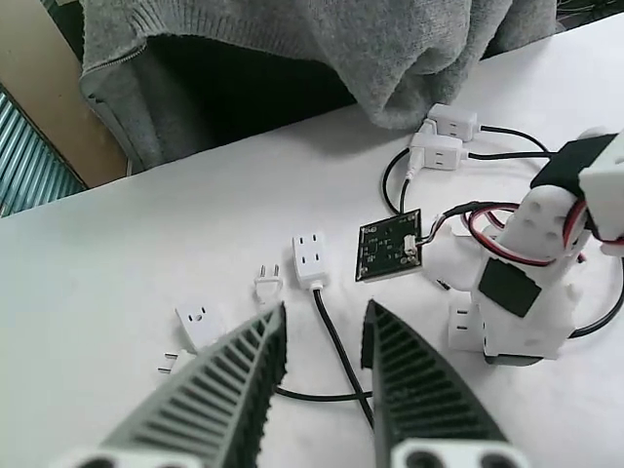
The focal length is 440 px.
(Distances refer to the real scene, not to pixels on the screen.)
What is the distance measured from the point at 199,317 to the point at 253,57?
1.117ft

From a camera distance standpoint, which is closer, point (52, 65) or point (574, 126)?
point (574, 126)

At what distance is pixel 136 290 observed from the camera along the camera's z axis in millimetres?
395

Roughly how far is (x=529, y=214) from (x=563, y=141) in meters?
0.259

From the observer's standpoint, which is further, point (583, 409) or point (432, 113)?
point (432, 113)

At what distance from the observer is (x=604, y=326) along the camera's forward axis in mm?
302

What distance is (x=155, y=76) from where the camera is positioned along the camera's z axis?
534mm

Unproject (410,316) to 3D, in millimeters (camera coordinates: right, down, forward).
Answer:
(80, 64, 330)

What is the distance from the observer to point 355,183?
0.429 metres

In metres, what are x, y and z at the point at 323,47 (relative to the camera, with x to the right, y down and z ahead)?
(0.020, -0.180, 0.437)

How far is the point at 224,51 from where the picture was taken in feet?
1.769

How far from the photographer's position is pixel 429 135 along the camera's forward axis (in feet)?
1.410

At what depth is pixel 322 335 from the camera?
0.334 meters

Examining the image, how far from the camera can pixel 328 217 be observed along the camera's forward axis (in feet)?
1.334

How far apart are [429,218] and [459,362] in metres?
0.128

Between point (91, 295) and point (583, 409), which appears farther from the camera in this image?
point (91, 295)

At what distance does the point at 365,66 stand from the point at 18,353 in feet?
1.312
